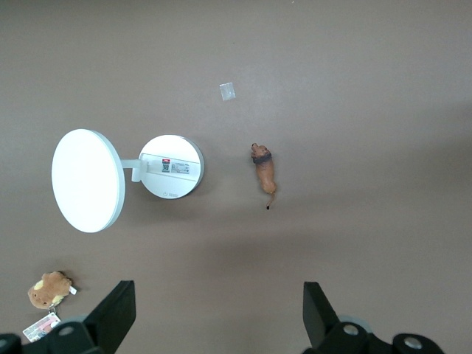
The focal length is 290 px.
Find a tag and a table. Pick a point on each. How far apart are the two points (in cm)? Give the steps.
Tag: at (42, 327), depth ≈ 60.9 cm
Table: at (217, 314), depth ≈ 59.2 cm
Offset in the image plane ≈ 38.0 cm
Depth offset = 60.9 - 59.2 = 1.7 cm
Distance = √(offset in the image plane² + depth offset²) = √(38.0² + 1.7²) = 38.0 cm
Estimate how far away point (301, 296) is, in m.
0.574
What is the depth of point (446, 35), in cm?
49.3
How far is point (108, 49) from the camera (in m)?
0.534
